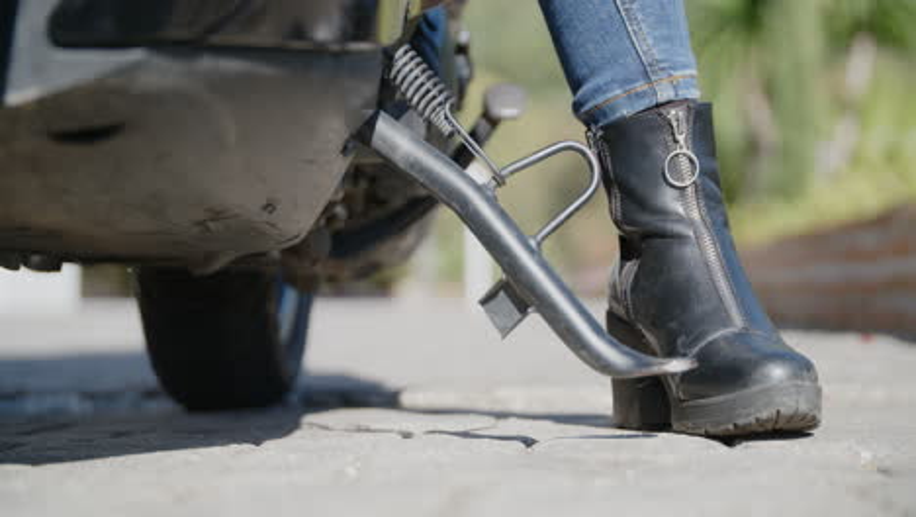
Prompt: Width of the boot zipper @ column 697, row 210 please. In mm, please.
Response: ~14 mm.

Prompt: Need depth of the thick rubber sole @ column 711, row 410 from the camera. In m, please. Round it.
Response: ~1.14 m.

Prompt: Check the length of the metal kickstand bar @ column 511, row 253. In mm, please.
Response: ~252 mm.

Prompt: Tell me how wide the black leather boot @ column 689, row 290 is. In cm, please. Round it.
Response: ~10 cm.

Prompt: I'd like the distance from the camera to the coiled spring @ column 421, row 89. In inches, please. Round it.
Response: ~45 in.

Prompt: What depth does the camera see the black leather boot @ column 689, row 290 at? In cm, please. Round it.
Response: ~118 cm.

